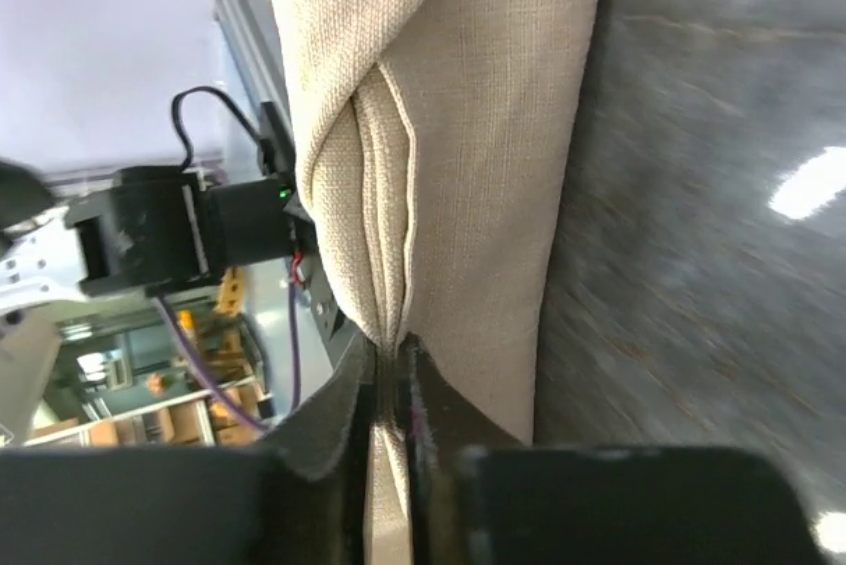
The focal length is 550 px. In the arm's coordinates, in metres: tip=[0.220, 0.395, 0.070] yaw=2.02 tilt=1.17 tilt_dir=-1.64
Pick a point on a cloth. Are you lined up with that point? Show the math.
Cloth: pixel (435, 46)
Going straight down, the gripper lands at: (488, 321)
Offset right in the picture: about 0.000 m
Offset up in the picture: about 0.076 m
Picture right, in the arm's axes = (cos(yaw), sin(yaw)) = (cos(2.02), sin(2.02)) = (-0.434, 0.901)
Picture up, in the arm's axes = (-sin(yaw), cos(yaw)) = (-0.901, -0.434)
Move = offset right * picture right + offset up * picture up = 0.000 * (-0.434, 0.901) + 0.076 * (-0.901, -0.434) = (-0.068, -0.033) m
New position = tip + move = (0.220, 0.395) + (-0.068, -0.033) = (0.152, 0.362) m
Distance to move = sqrt((-0.068)^2 + (-0.033)^2) = 0.076 m
Lined up (within 0.02 m)? 0.076 >= 0.02, so no
